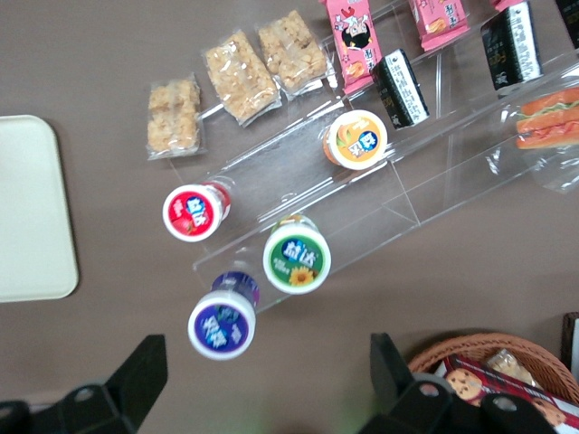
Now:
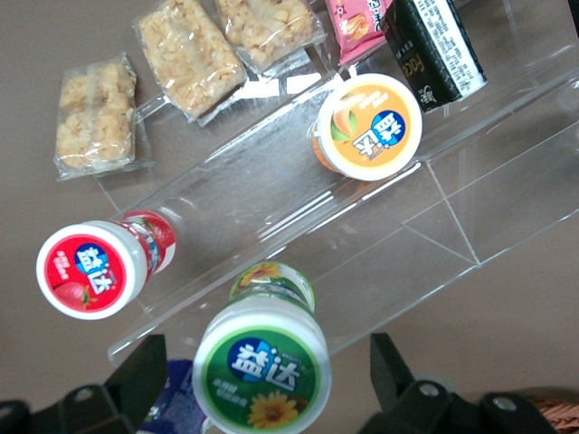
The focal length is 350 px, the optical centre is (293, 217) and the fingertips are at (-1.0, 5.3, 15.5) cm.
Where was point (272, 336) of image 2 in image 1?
[304, 238]
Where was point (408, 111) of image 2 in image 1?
[379, 132]
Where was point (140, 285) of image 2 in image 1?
[218, 224]
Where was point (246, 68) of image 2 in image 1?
[279, 89]
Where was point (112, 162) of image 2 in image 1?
[185, 149]
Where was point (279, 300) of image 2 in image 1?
[304, 226]
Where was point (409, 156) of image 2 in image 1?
[379, 157]
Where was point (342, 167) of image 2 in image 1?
[341, 161]
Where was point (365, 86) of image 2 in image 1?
[356, 116]
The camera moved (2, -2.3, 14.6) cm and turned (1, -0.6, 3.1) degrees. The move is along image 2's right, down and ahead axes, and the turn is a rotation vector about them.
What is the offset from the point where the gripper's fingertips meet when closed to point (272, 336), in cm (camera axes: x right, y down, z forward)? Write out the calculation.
In image 1: (304, 238)
Lens distortion: small
Corrected for the turn = (304, 238) rotated by (-1, 0.6, -3.1) degrees = (309, 243)
Shift in y = 243 - 336 = -93 px
Pixels from centre = 243 - 217 = 26 px
Depth = (focal length · move down - pixels from centre · move ahead) / shift = (350 · (-2.3) - 26 · 14.6) / (-93) = (-805 - 379.6) / (-93) = -1184.6 / (-93) = 12.7 cm
Right of the camera = (x - centre x) · depth / focal length = (272 - 293) · 12.7 / 350 = -0.8 cm
Down from the camera = (y - centre y) · depth / focal length = (336 - 217) · 12.7 / 350 = 4.3 cm
Offset = (right, down, depth) - fingertips = (-0.8, 4.3, 12.7) - (-1.0, 5.3, 15.5) = (0.2, -1.0, -2.8) cm
Would the fingertips close on that exact spot? maybe
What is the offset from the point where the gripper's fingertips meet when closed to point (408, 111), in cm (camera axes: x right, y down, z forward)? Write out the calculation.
In image 1: (379, 132)
Lens distortion: small
Corrected for the turn = (379, 132) rotated by (-1, 0.6, -3.1) degrees = (378, 134)
Shift in x = 378 - 408 = -30 px
Pixels from centre = 378 - 293 = 85 px
Depth = (focal length · move right - pixels from centre · move ahead) / shift = (350 · 2 - 85 · 14.6) / (-30) = (700 - 1241) / (-30) = -541 / (-30) = 18.0 cm
Right of the camera = (x - centre x) · depth / focal length = (408 - 293) · 18.0 / 350 = 5.9 cm
Down from the camera = (y - centre y) · depth / focal length = (111 - 217) · 18.0 / 350 = -5.5 cm
Offset = (right, down, depth) - fingertips = (5.9, -5.5, 18.0) - (-1.0, 5.3, 15.5) = (6.9, -10.8, 2.5) cm
Would the fingertips close on that exact spot? no
